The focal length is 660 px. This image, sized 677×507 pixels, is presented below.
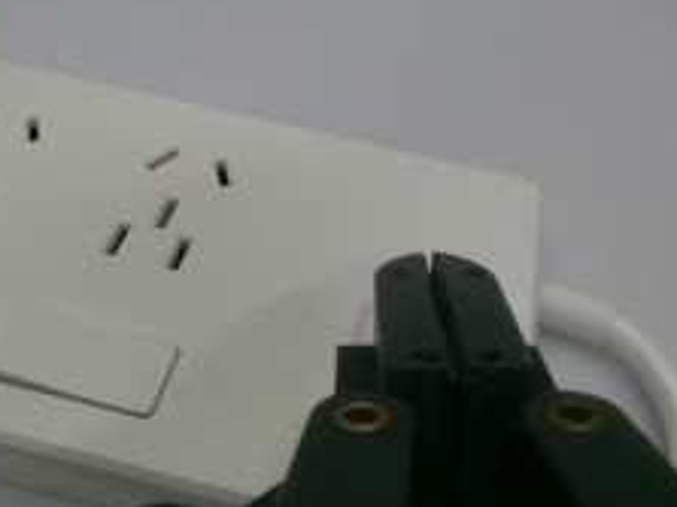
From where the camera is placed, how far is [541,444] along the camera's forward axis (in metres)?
0.066

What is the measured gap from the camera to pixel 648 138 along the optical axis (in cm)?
20.0

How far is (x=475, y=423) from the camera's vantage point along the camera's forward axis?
3.01 inches

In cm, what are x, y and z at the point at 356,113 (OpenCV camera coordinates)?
(0.6, -4.1, 19.7)

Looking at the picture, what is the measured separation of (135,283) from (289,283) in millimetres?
29

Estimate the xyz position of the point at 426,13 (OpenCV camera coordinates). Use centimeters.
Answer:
(3.1, -8.4, 23.2)

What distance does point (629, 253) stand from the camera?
6.70 inches

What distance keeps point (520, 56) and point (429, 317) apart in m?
0.161

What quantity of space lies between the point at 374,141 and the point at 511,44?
0.072 metres

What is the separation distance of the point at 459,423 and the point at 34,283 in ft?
0.277

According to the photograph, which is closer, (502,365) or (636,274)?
(502,365)

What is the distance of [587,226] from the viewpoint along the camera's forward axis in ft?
0.575

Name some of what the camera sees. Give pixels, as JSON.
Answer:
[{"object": "looped white cord", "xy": [632, 356]}]

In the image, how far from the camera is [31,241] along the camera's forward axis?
0.422 feet

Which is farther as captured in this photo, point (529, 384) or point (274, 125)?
point (274, 125)

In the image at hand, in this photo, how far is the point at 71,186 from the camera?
0.451 ft

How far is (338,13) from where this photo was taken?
22.8 cm

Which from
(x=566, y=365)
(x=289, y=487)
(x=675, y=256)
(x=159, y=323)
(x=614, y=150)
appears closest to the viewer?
(x=289, y=487)
